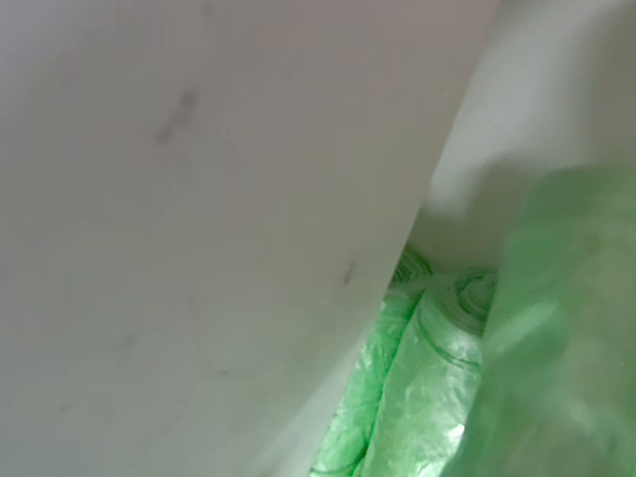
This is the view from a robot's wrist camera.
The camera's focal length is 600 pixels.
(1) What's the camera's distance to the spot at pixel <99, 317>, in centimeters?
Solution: ~6.8 cm
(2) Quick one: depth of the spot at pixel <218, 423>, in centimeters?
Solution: ~9.8 cm
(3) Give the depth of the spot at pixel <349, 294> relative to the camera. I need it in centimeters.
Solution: ~10.3 cm
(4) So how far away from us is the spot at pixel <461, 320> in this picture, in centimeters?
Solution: ~15.6 cm
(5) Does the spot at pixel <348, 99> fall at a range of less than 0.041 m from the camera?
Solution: No
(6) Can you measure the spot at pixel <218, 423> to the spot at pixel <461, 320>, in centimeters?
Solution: ~8.0 cm
